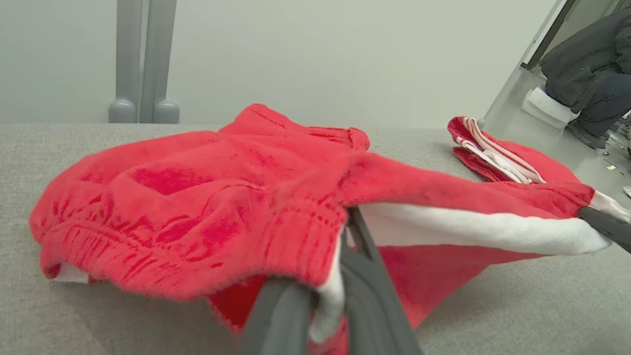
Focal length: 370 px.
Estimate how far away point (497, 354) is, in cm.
24.2
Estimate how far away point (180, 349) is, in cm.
17.8
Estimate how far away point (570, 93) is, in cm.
216.6
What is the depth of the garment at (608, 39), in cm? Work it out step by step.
Actual span ~ 35.3 cm
Endpoints: (597, 21), (630, 74)
Apparent span = sqrt((630 - 597)**2 + (74 - 21)**2) = 62 px
Distance from the camera = focal length * actual span / apparent span = 370 * 35.3 / 62 = 210.7 cm
